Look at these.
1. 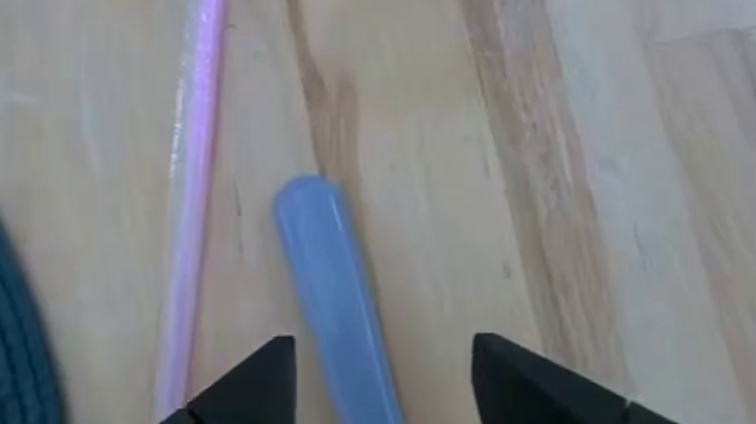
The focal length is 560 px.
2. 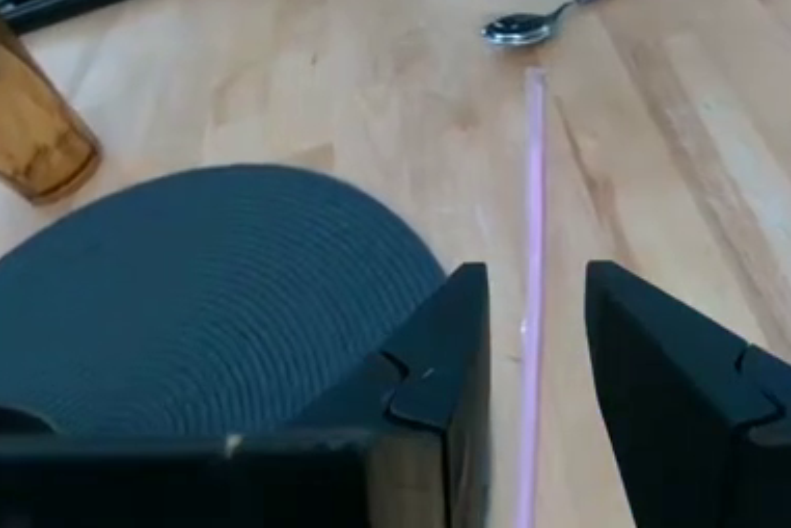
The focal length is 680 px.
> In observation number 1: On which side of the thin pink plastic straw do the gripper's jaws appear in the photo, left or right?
Right
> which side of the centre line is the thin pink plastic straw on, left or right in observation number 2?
Right
